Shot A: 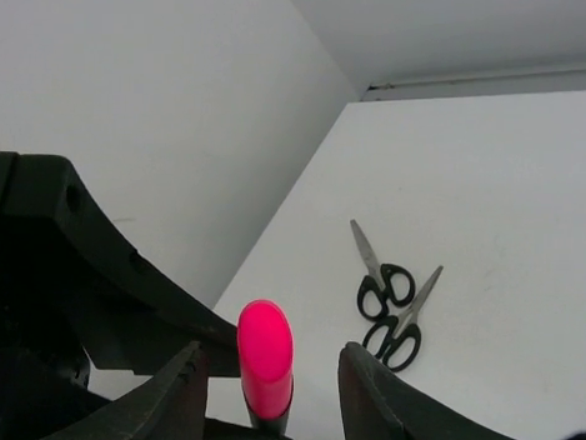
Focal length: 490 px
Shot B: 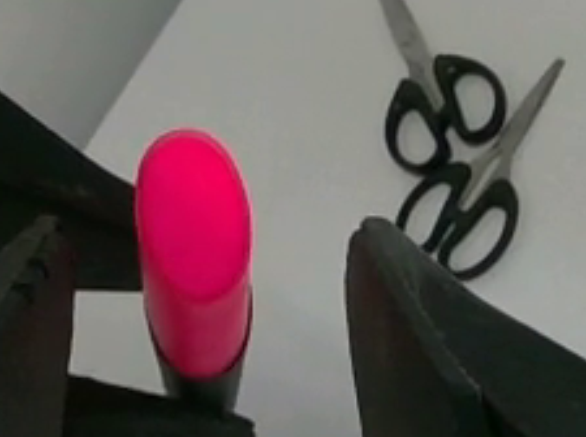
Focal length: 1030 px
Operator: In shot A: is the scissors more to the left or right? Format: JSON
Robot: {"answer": "right"}
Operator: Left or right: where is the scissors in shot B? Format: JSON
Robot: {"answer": "right"}
